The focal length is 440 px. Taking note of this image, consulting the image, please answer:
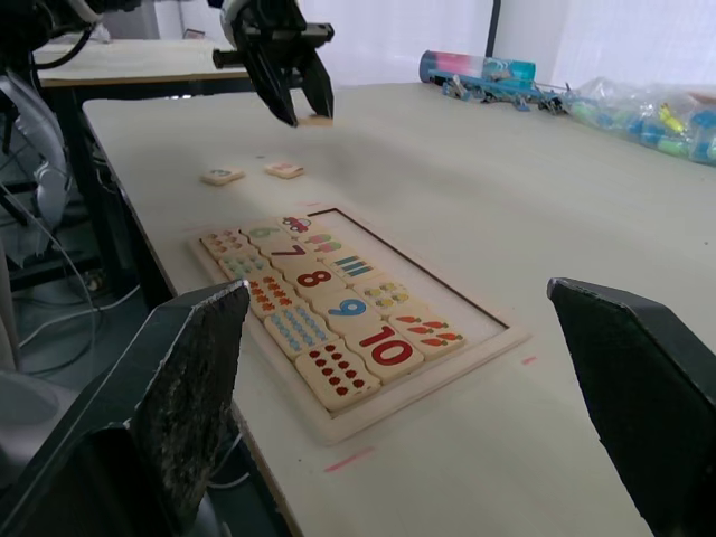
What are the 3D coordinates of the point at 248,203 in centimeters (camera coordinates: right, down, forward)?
(-9.5, -5.6, 38.8)

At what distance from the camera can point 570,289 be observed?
9.1 cm

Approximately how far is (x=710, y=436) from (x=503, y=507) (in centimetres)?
12.4

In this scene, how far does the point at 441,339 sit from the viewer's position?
0.761ft

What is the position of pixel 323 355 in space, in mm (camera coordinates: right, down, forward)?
(-16, 44, 219)

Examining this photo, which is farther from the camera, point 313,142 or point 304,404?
point 313,142

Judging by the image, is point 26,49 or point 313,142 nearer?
point 26,49

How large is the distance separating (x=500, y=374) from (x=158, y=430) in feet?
0.626

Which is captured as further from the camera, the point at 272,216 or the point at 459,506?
the point at 272,216

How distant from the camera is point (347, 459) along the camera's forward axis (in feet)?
0.581

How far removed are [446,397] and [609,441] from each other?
130 millimetres

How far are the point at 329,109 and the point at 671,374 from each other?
39.9 centimetres

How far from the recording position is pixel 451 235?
0.347 m

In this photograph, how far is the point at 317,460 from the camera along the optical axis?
176 millimetres

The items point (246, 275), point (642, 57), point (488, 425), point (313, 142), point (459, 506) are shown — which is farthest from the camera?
point (642, 57)

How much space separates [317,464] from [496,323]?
13.3 cm

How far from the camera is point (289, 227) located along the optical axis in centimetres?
33.6

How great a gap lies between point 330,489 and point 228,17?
1.194 ft

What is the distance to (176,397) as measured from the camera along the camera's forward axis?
0.216ft

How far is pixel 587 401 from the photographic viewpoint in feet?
0.285

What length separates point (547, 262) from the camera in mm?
316

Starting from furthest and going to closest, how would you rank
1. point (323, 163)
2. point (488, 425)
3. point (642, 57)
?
point (642, 57) > point (323, 163) > point (488, 425)

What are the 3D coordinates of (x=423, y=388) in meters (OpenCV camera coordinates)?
(0.032, 0.058, 0.207)
